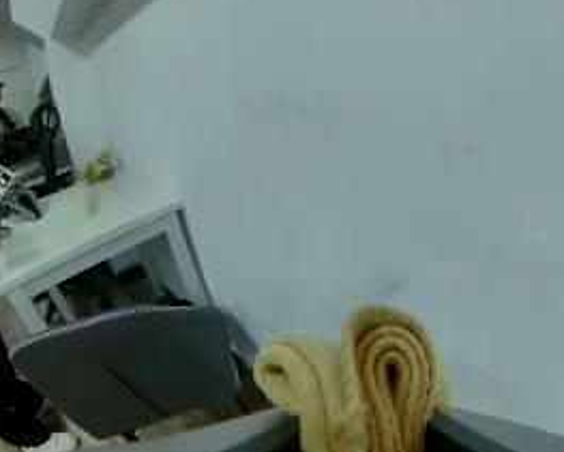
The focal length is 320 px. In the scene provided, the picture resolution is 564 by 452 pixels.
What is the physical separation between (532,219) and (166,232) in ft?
3.457

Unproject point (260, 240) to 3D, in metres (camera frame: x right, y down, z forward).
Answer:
(-0.049, 0.034, 0.749)

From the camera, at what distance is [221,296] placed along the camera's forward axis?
1137 millimetres

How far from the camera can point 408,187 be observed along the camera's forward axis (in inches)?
15.08

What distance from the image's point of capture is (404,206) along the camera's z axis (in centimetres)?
40.0

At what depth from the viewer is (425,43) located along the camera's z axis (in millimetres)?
302

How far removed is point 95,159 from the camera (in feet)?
5.186

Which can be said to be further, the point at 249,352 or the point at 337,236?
the point at 249,352

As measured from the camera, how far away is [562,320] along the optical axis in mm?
262

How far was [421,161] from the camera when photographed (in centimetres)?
35.6

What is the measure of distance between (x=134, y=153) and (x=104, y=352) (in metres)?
1.038

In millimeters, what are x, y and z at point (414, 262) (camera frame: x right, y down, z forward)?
(181, 49, 416)

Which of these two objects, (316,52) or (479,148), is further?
(316,52)

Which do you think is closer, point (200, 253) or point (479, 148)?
point (479, 148)

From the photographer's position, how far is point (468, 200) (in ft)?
1.055

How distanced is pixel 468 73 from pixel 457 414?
0.323 meters

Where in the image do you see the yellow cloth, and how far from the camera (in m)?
[359,410], 0.076 m
